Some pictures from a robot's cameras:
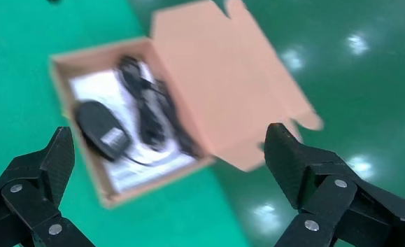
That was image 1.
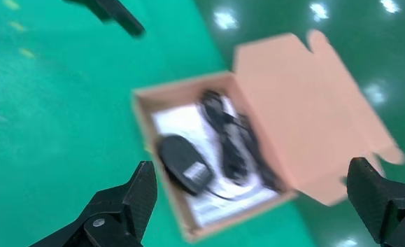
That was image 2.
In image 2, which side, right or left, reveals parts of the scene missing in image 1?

left

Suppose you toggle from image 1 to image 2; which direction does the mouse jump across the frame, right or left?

right

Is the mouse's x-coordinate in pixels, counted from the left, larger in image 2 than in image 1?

yes

